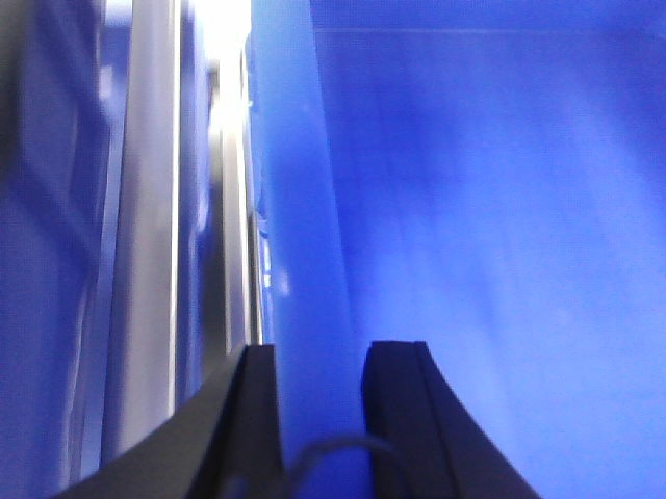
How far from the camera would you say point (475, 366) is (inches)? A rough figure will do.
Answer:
10 in
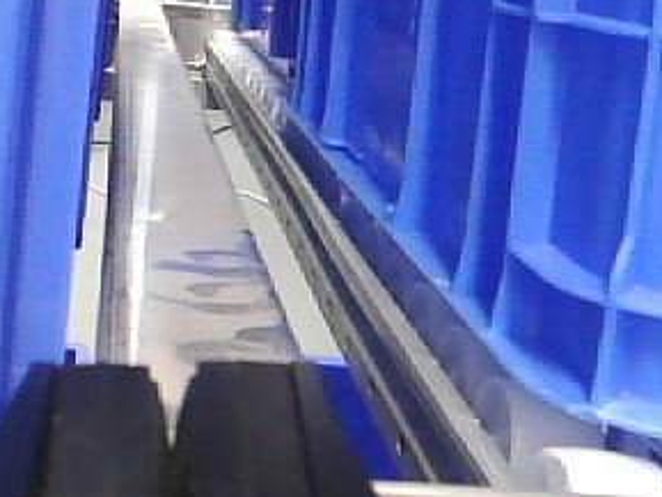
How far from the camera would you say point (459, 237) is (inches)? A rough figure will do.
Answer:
13 in
